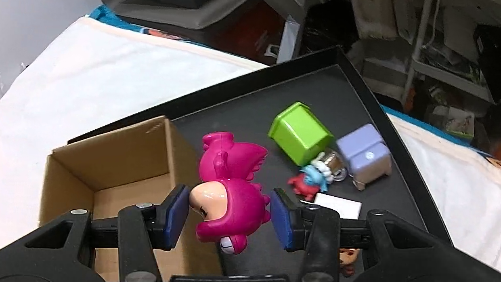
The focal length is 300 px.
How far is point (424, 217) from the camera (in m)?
0.244
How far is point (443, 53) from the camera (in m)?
0.537
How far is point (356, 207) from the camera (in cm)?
25.7
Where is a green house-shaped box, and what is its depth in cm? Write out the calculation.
Position in the image: (300, 135)
Endpoints: (280, 113), (318, 152)
Span in the image = √((318 − 280)² + (152 − 113)²) = 54 px
Real span ≈ 5.5 cm
Depth = focal length × real span ÷ span in the image = 300 × 5.5 ÷ 54 = 30.6 cm
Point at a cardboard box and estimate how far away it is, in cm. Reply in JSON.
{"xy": [112, 171], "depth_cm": 32.1}
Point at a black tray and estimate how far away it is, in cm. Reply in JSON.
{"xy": [242, 106], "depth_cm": 38.0}
